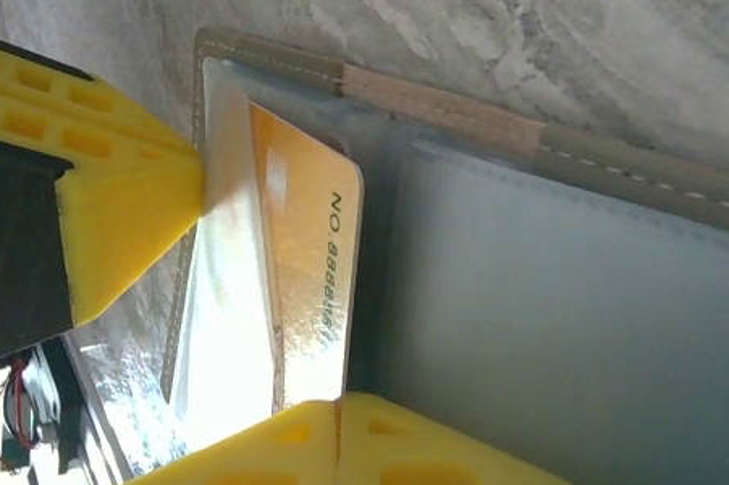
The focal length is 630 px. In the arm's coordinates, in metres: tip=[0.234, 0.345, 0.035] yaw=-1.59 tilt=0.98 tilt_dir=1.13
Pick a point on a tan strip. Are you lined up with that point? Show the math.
Tan strip: pixel (442, 107)
Spot straight below the gripper: (418, 401)
Error right in the image ≈ 0.004 m
Error up in the image ≈ 0.047 m
Image right, in the arm's axes = (cos(yaw), sin(yaw)) = (cos(-1.59), sin(-1.59)) = (-0.019, -1.000)
Image up, in the arm's axes = (-sin(yaw), cos(yaw)) = (1.000, -0.019)
Move = error right × image right + error up × image up = 0.004 × (-0.019, -1.000) + 0.047 × (1.000, -0.019) = (0.047, -0.005) m
Goal = tip + move = (0.234, 0.345) + (0.047, -0.005) = (0.281, 0.340) m
Length of the move = √(0.047² + (-0.005)²) = 0.047 m
Lined up (within 0.02 m)? 0.047 ≥ 0.02, so no
